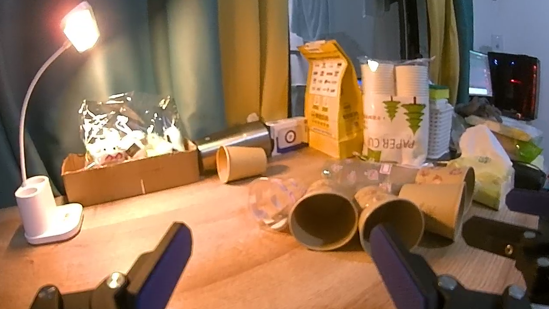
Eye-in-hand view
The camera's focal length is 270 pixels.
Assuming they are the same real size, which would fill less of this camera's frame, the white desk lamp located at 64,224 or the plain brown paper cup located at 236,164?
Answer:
the plain brown paper cup
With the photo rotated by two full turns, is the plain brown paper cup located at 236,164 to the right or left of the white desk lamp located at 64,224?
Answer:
right
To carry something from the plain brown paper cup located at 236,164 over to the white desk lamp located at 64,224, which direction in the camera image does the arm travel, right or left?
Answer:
left
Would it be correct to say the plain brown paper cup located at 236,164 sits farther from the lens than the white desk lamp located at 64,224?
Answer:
yes
